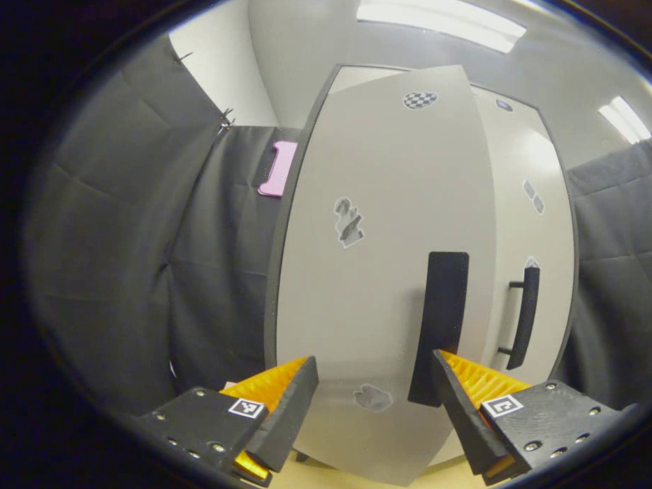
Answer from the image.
In camera coordinates, the surface at (223, 256) has a depth of 95 centimeters.
From the viewpoint of this photo, the surface at (296, 367) is 13 centimeters away.
The z-distance from the camera to the surface at (203, 292) is 89 centimeters.
The direct distance between the surface at (257, 226) and the surface at (296, 367) works out to 96 centimeters.
From the viewpoint of this photo, the surface at (248, 359) is 88 centimeters away.
